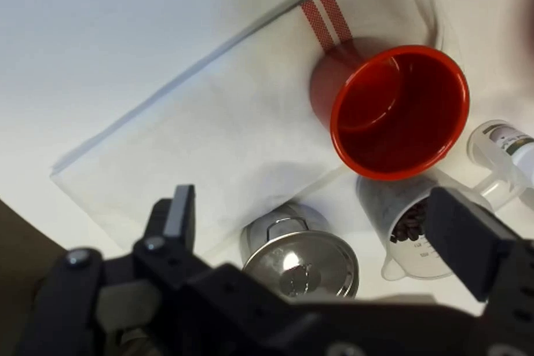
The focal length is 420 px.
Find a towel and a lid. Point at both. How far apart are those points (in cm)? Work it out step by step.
Towel: pixel (227, 135), depth: about 36.2 cm
Lid: pixel (304, 262), depth: about 35.8 cm
Difference in the image plane: about 12.6 cm
Depth difference = 36.2 - 35.8 = 0.4 cm
Total distance = sqrt(difference in the image plane^2 + depth difference^2) = sqrt(12.6^2 + 0.4^2) = 12.6 cm
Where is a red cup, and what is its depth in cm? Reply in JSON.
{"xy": [389, 100], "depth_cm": 35.0}
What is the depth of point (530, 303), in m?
0.09
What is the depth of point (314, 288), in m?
0.37
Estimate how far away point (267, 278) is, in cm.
36.3
